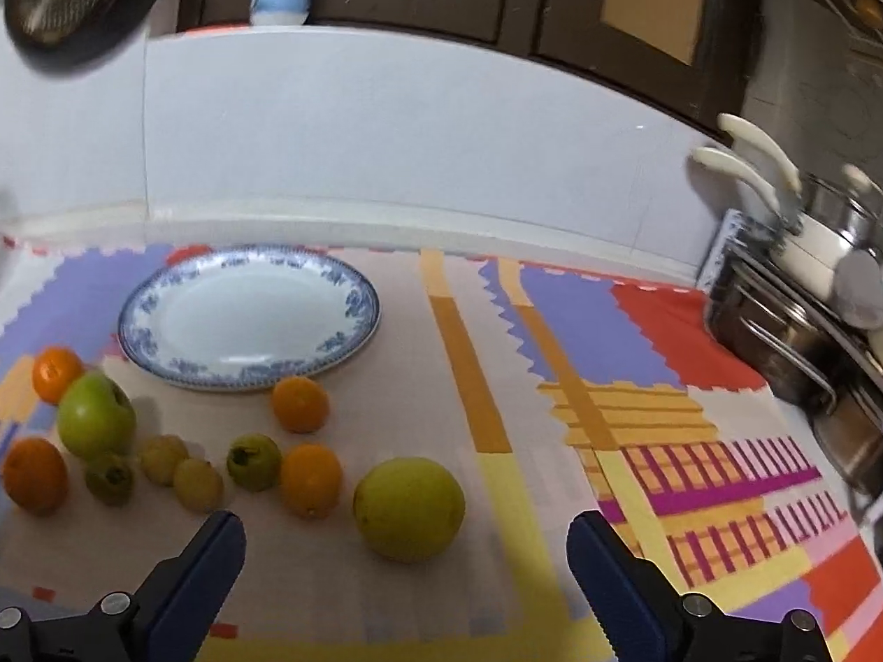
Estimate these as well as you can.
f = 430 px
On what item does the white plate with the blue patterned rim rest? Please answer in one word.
Tablecloth
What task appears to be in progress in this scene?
The gripper appears to be preparing to pick up fruit, possibly to place it on the plate.
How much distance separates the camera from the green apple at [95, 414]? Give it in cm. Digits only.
17.9
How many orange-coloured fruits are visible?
Four orange-coloured fruits
